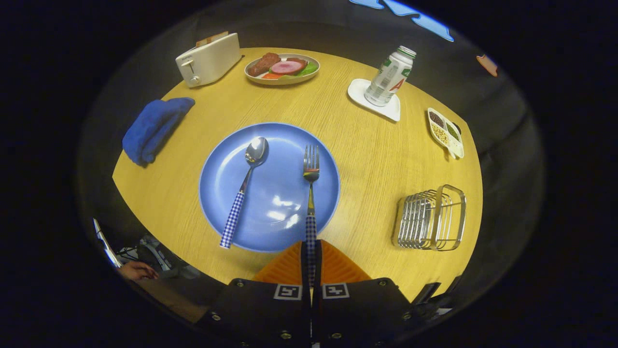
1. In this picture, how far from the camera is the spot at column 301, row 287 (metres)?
0.065 metres from the camera.
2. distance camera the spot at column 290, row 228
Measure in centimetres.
It's roughly 20.6 centimetres from the lens.
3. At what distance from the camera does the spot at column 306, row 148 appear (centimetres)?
25.0 centimetres, roughly.
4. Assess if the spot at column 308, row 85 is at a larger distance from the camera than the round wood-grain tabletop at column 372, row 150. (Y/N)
Y
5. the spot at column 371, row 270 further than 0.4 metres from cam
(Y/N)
N
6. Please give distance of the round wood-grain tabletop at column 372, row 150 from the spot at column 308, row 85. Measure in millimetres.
approx 247 millimetres
